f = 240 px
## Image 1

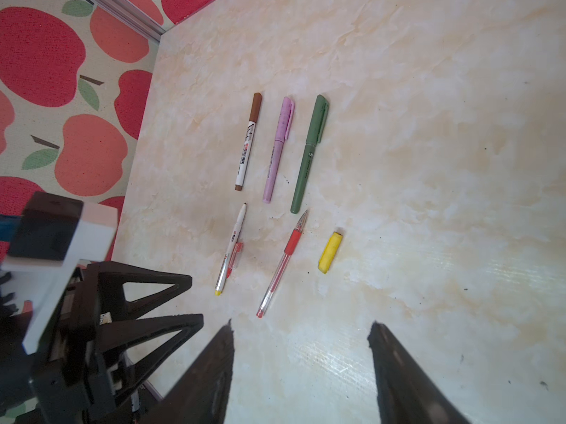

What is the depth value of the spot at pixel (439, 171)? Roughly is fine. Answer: It's about 0.20 metres away.
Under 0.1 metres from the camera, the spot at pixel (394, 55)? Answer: no
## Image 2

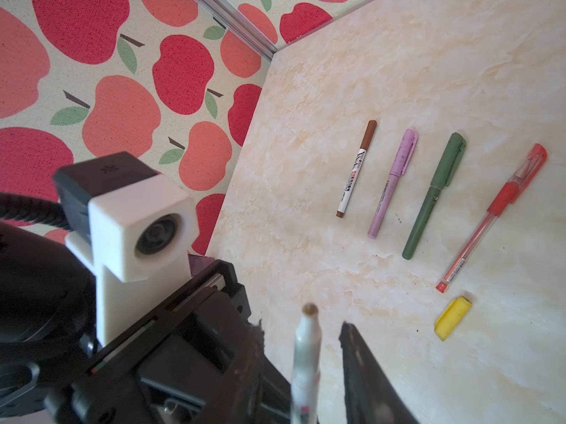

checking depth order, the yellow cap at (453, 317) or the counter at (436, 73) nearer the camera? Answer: It looks like the yellow cap is nearer.
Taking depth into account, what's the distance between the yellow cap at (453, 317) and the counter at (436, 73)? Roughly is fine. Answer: They're about 0.27 metres apart.
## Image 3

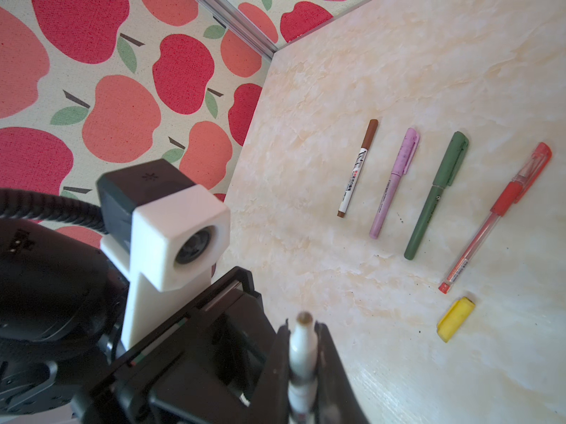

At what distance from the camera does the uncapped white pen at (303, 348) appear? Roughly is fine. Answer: Maybe 0.07 metres.
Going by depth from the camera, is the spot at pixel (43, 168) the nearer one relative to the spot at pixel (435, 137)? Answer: no
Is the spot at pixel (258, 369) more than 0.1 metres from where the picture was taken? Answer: yes
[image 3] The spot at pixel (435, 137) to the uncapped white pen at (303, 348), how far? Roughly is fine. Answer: 0.29 metres
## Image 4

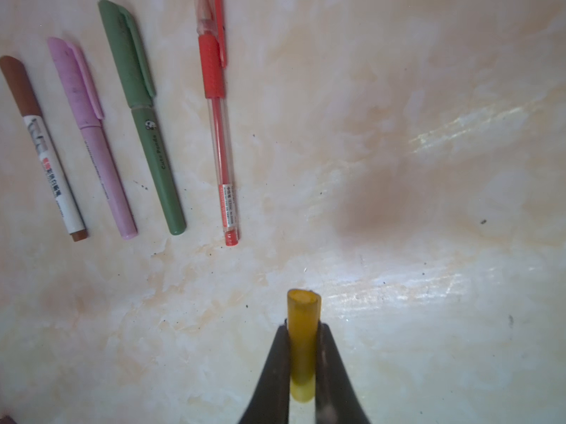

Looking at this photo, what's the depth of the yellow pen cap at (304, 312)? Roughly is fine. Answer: Roughly 0.08 metres from the viewpoint.
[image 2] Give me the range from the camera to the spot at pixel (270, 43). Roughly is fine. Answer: The depth is 0.70 metres.
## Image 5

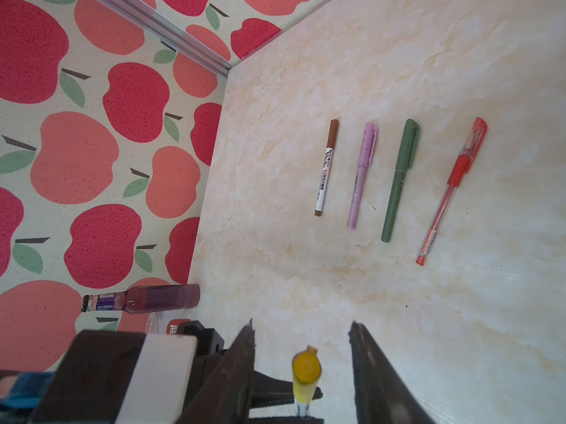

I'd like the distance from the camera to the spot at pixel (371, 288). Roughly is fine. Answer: 0.28 metres.
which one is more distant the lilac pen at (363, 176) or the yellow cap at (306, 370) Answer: The more distant is the lilac pen.
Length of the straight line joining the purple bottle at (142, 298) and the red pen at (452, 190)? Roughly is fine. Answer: 0.59 metres
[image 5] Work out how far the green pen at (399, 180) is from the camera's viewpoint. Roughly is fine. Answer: It's about 0.27 metres away.
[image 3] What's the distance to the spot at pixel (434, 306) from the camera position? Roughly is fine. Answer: The depth is 0.23 metres.
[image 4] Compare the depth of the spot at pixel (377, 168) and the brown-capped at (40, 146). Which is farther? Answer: The brown-capped at (40, 146).
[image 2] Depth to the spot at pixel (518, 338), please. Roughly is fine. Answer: About 0.18 metres.
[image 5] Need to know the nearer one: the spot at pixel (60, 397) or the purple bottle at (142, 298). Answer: Going with the spot at pixel (60, 397).
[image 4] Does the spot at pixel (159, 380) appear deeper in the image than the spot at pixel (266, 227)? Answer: yes
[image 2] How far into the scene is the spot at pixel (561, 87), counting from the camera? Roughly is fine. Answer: 0.19 metres.
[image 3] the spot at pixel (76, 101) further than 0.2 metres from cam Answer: yes
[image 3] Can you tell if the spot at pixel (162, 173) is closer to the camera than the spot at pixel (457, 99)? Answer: yes
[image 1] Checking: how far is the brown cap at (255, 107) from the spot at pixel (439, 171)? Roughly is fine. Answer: Approximately 0.27 metres.
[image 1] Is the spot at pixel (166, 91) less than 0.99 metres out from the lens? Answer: yes
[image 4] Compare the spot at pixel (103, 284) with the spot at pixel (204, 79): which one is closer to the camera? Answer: The spot at pixel (204, 79) is closer.
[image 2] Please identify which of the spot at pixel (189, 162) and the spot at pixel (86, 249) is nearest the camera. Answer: Looks like the spot at pixel (86, 249).
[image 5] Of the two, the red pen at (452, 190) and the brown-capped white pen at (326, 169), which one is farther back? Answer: The brown-capped white pen, by depth.
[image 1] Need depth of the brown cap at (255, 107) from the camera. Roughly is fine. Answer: The depth is 0.36 metres.
